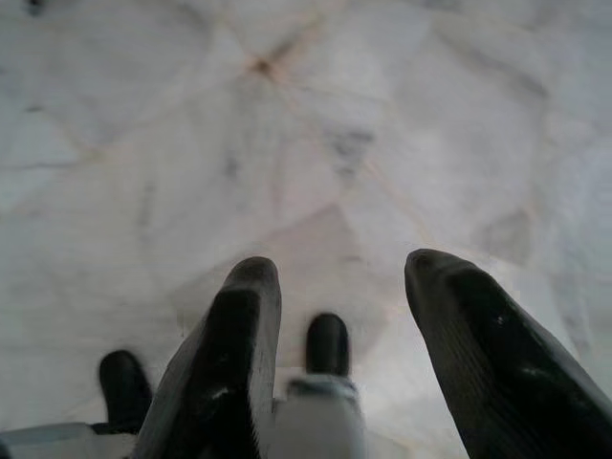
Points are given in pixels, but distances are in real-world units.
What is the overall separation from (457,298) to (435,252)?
24mm

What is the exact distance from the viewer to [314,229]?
2.261 feet

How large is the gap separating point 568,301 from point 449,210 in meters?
0.245

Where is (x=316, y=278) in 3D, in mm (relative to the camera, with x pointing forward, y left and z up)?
(669, -19, -91)

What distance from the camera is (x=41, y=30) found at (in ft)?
2.840

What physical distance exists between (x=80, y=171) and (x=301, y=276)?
51.5cm

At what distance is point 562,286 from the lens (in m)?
0.662

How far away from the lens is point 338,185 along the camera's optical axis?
27.85 inches

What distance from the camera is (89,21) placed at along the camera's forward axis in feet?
2.838

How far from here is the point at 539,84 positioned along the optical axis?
80.6 centimetres

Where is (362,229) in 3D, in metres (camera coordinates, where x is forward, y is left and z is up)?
(0.688, -0.101, -0.008)

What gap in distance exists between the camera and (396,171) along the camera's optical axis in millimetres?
716

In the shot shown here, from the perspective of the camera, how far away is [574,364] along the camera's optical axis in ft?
0.200

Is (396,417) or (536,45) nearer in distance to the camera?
(396,417)

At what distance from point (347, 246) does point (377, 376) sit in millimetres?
219

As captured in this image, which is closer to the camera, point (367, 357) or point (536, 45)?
point (367, 357)

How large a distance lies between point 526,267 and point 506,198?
0.127 meters

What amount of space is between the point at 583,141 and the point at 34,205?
1112 mm

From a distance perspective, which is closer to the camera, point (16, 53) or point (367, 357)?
point (367, 357)

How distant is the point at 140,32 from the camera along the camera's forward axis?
854mm

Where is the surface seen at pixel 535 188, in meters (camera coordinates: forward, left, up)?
(0.715, -0.423, 0.068)
